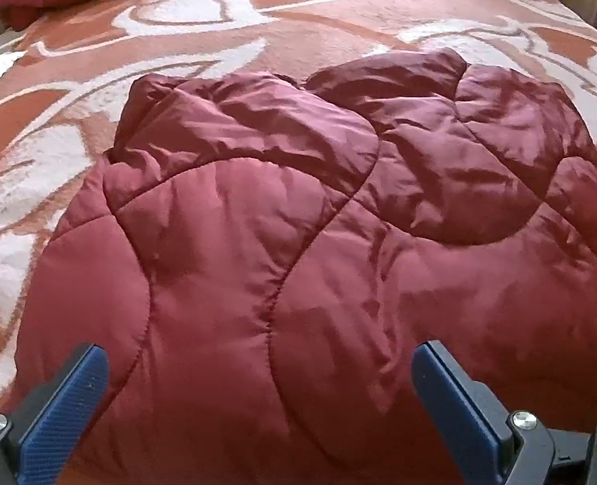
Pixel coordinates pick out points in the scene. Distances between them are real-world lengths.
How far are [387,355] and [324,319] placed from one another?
0.101ft

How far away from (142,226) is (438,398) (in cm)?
16.9

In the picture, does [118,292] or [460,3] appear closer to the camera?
[118,292]

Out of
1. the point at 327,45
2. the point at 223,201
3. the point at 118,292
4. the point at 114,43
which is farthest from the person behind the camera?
the point at 114,43

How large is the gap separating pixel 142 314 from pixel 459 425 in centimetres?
14.2

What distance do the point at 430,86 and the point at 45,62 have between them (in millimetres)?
735

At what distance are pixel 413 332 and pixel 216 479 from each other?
4.17 inches

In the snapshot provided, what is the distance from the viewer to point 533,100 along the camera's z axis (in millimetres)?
249

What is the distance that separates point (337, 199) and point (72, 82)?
54.9 centimetres

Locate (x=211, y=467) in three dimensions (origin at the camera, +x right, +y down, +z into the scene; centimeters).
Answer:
(-3.4, 9.5, 12.8)

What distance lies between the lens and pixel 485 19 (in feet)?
1.824

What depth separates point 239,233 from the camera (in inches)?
6.78

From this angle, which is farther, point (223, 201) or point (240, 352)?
point (223, 201)

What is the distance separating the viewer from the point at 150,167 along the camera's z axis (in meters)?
0.217

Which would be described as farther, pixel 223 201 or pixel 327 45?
pixel 327 45

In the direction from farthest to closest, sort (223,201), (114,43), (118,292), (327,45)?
(114,43) → (327,45) → (223,201) → (118,292)

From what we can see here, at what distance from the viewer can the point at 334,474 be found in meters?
0.132

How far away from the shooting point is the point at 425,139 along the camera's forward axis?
205 millimetres

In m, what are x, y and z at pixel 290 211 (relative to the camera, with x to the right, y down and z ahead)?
(-0.004, -0.016, 0.181)

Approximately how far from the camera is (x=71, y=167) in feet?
1.182

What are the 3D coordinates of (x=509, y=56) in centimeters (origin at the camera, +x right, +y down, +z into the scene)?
(36.6, -30.8, 47.4)

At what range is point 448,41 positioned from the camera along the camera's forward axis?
0.489 meters

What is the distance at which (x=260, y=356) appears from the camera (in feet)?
0.463
